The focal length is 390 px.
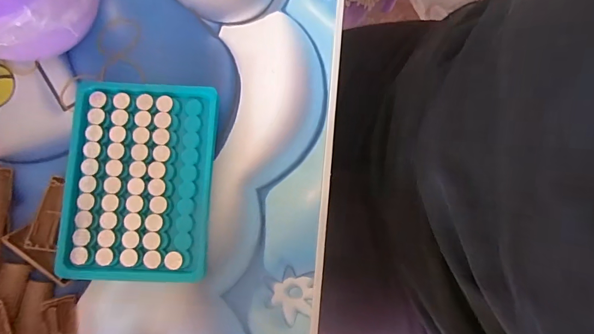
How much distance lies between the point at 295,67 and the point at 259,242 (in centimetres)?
13.4

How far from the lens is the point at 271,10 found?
304 mm

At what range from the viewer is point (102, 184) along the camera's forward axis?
25.8 cm

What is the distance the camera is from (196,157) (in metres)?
0.268

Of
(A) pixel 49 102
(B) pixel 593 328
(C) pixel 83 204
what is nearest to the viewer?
(B) pixel 593 328

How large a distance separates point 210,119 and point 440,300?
21.7cm

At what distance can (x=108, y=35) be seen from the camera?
0.973ft

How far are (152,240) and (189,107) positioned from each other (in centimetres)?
9.3

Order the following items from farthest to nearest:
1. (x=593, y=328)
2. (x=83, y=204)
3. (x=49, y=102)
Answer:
(x=49, y=102), (x=83, y=204), (x=593, y=328)

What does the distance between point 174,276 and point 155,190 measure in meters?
0.058

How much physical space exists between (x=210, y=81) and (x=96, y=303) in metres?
0.176

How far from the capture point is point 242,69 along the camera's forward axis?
294mm

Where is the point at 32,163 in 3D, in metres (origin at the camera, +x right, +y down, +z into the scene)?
(-0.187, -0.002, 0.274)

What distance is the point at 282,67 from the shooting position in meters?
0.297

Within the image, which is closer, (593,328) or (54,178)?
(593,328)

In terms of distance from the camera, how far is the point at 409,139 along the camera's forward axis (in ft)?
0.994

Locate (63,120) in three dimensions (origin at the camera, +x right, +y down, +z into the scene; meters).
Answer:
(-0.170, -0.034, 0.281)

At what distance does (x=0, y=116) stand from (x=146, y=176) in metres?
0.123

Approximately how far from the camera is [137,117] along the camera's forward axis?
26.3 centimetres

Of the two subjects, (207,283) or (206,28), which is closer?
(207,283)

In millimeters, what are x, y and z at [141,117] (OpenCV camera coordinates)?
(-106, -34, 263)

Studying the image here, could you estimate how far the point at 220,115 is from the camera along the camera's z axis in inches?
11.59

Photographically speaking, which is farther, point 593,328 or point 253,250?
point 253,250
